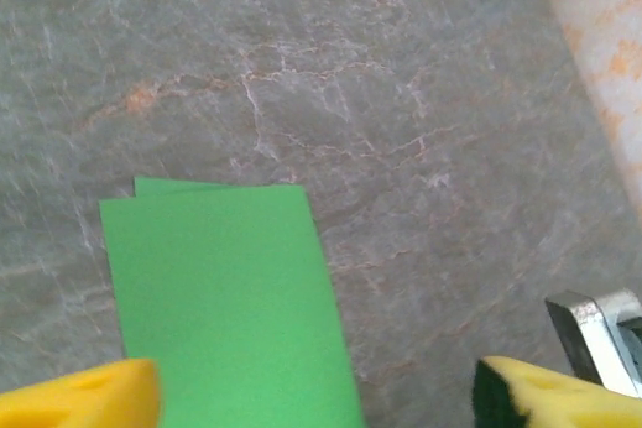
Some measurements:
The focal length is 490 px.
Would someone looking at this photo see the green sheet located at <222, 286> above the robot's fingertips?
Yes
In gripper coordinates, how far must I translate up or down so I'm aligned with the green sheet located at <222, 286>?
2.1 inches down
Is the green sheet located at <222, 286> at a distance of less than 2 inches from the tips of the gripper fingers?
No
